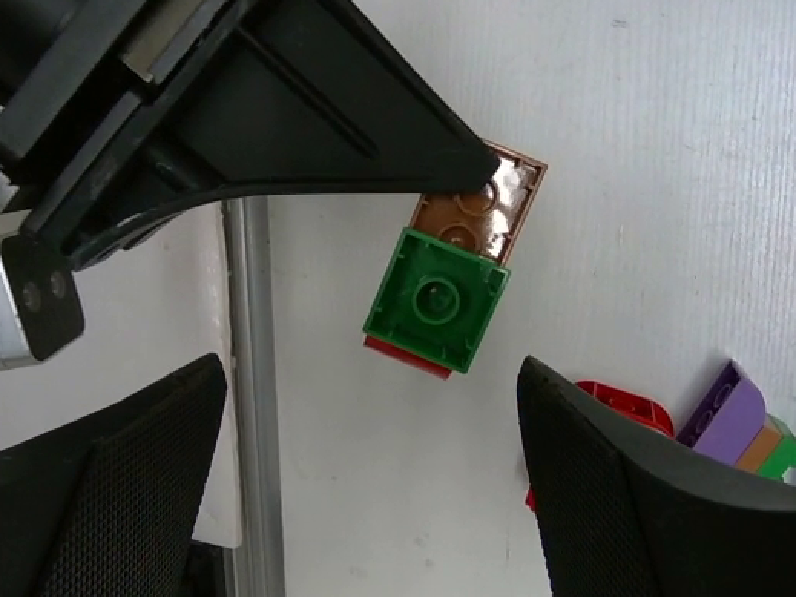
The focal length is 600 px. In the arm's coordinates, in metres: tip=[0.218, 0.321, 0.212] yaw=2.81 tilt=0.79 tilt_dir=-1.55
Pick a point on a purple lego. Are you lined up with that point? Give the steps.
Purple lego: pixel (726, 419)
Where the gripper would land, going straight down: (401, 346)
Error right in the image ~ 0.114 m
Error up in the image ~ -0.057 m
Image right, in the arm's axes = (cos(yaw), sin(yaw)) = (cos(2.81), sin(2.81)) = (-0.946, 0.326)
Image up, in the arm's axes = (-sin(yaw), cos(yaw)) = (-0.326, -0.946)
Move = error right * image right + error up * image up = 0.114 * (-0.946, 0.326) + (-0.057) * (-0.326, -0.946) = (-0.089, 0.091) m
New position = tip + move = (0.218, 0.321) + (-0.089, 0.091) = (0.129, 0.412) m
Length of the move = sqrt((-0.089)**2 + 0.091**2) = 0.127 m
Lined up (within 0.02 m)? 0.127 >= 0.02, so no
